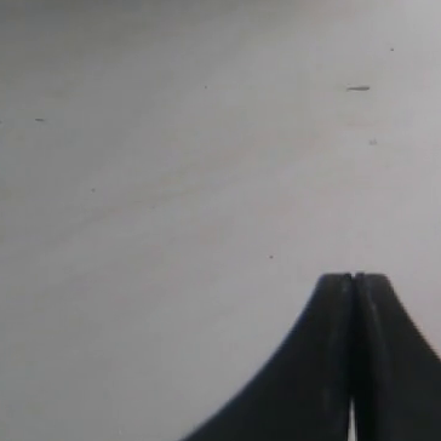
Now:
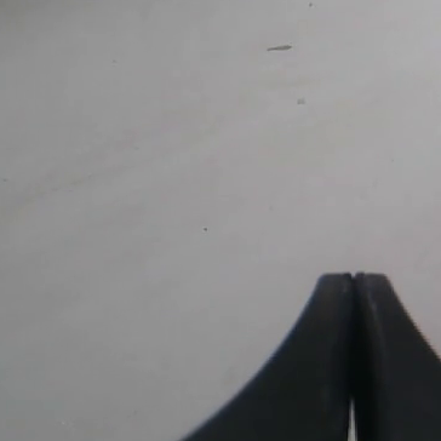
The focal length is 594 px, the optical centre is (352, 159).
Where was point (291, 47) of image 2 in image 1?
[369, 88]
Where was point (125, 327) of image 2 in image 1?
[186, 345]
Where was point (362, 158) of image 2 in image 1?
[427, 203]
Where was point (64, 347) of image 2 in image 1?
[128, 357]
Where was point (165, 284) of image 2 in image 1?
[227, 306]
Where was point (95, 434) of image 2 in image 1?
out of view
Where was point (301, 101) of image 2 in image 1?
[373, 141]
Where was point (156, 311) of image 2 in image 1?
[217, 333]
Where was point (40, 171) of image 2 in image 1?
[126, 185]
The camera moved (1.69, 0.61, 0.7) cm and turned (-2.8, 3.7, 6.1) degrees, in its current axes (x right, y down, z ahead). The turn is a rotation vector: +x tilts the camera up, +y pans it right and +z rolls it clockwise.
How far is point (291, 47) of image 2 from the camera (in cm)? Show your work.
Match in image 1: (369, 88)
Lens distortion: small
Without the rotation = (369, 88) rotated by (2.8, -3.7, -6.1) degrees = (321, 59)
Parallax in x = 321 - 291 = 30 px
Pixels from centre = 321 - 352 = -31 px
Depth = (focal length * move right - pixels from centre * move ahead) / parallax = (594 * 1.69 - (-31) * 0.7) / 30 = (1003.86 - (-21.7)) / 30 = 1025.56 / 30 = 34.2 cm
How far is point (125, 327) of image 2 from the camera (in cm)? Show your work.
Match in image 1: (186, 345)
Lens distortion: small
Without the rotation = (186, 345) rotated by (2.8, -3.7, -6.1) degrees = (166, 335)
Parallax in x = 166 - 125 = 41 px
Pixels from centre = 166 - 352 = -186 px
Depth = (focal length * move right - pixels from centre * move ahead) / parallax = (594 * 1.69 - (-186) * 0.7) / 41 = (1003.86 - (-130.2)) / 41 = 1134.06 / 41 = 27.7 cm
